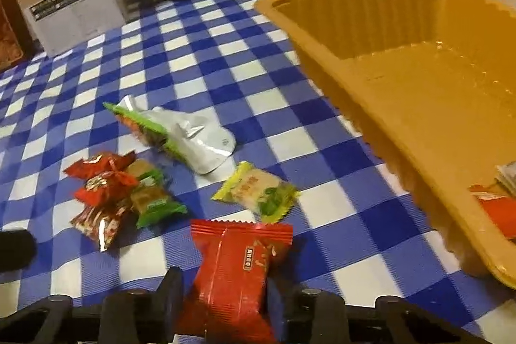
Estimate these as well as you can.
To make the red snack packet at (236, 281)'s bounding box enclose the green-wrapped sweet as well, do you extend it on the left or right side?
left
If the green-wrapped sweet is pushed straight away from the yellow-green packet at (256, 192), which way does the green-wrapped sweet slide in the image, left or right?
left
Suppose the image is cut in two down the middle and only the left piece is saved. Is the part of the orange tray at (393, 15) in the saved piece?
no
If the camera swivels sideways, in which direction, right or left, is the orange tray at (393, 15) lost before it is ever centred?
left
